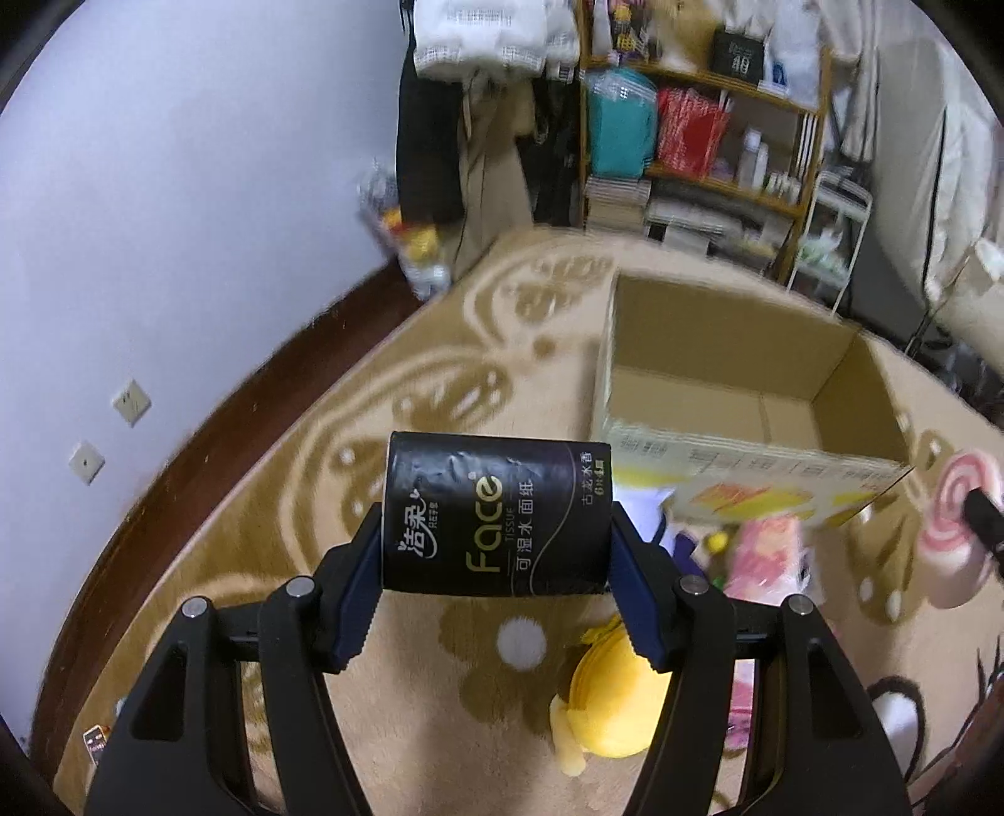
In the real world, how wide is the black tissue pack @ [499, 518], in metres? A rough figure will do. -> 0.04
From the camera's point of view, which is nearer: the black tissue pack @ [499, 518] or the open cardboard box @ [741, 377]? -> black tissue pack
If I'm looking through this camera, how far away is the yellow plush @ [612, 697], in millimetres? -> 149
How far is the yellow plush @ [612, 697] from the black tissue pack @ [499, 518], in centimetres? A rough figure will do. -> 14
